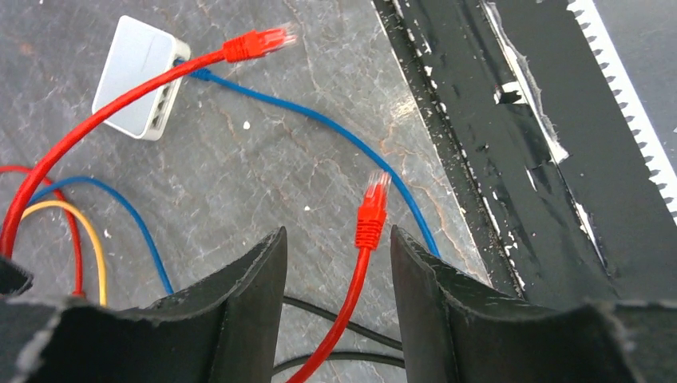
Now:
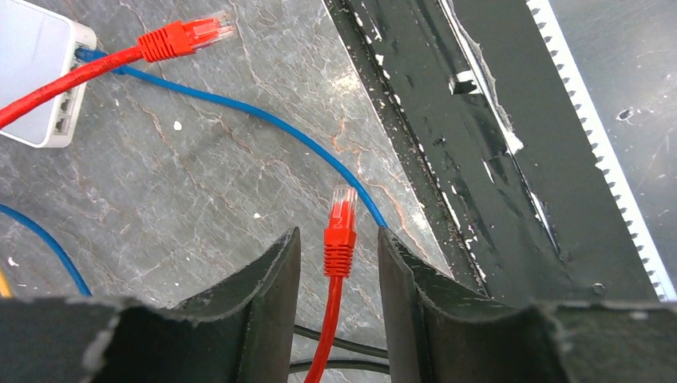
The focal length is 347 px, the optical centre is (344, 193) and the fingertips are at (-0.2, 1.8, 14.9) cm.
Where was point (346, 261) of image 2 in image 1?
[375, 234]
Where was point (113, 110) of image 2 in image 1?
[196, 110]
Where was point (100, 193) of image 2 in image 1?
[179, 180]
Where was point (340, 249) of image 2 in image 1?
[371, 224]
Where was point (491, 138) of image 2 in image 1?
[535, 147]
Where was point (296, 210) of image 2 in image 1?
[342, 205]
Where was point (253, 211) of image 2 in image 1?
[304, 203]
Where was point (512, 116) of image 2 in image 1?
[558, 126]
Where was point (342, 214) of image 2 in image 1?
[374, 194]
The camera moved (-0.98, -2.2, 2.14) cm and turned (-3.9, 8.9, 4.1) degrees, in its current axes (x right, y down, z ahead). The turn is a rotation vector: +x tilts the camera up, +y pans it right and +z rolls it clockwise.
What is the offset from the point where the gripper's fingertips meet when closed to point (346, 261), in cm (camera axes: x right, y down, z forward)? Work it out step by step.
Match in image 1: (375, 234)
Lens distortion: small
With the camera's turn undone = (375, 234) rotated by (3.9, -8.9, -4.1) degrees = (323, 210)
Shift in y = 210 - 261 = -51 px
Pixels from centre = 210 - 193 = 17 px
Depth = (focal length × move down - pixels from centre × move ahead) / shift = (347 × (-2.2) - 17 × 2.14) / (-51) = (-763.4 - 36.38) / (-51) = -799.78 / (-51) = 15.7 cm
Right of the camera = (x - centre x) × depth / focal length = (346 - 344) × 15.7 / 347 = 0.1 cm
Down from the camera = (y - centre y) × depth / focal length = (261 - 193) × 15.7 / 347 = 3.1 cm
Offset = (right, down, depth) - fingertips = (0.1, 3.1, 15.7) - (-0.2, 1.8, 14.9) = (0.3, 1.3, 0.8) cm
Between the fingers? maybe
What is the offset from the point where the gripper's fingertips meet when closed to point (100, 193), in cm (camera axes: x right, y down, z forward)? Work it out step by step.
Match in image 1: (179, 180)
Lens distortion: small
With the camera's turn undone = (179, 180) rotated by (3.9, -8.9, -4.1) degrees = (105, 169)
Shift in y = 169 - 193 = -24 px
Pixels from centre = 169 - 193 = -24 px
Depth = (focal length × move down - pixels from centre × move ahead) / shift = (347 × (-2.2) - (-24) × 2.14) / (-24) = (-763.4 - (-51.36)) / (-24) = -712.04 / (-24) = 29.7 cm
Right of the camera ≈ -21.1 cm
Down from the camera ≈ 0.0 cm
Offset = (right, down, depth) - fingertips = (-21.1, 0.0, 29.7) - (-0.2, 1.8, 14.9) = (-20.9, -1.8, 14.8) cm
Between the fingers? no
